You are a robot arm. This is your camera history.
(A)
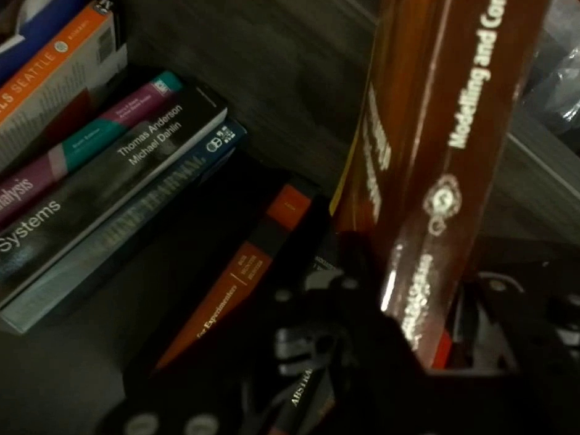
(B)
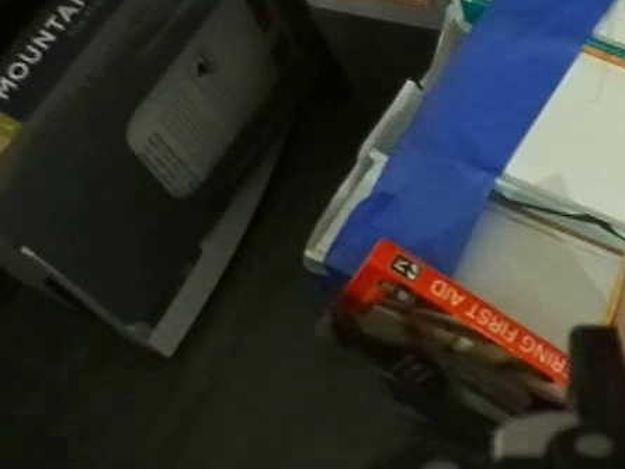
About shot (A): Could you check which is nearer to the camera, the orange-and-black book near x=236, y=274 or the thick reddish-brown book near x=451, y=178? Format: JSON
{"result": "thick reddish-brown book"}
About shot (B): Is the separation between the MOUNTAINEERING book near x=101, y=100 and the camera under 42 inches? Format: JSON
{"result": true}
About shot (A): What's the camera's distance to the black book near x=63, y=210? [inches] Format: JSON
{"result_in": 12.6}
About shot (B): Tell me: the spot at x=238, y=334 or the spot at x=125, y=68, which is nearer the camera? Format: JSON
{"result": "spot at x=125, y=68"}
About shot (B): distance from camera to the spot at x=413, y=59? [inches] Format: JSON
{"result_in": 23.0}
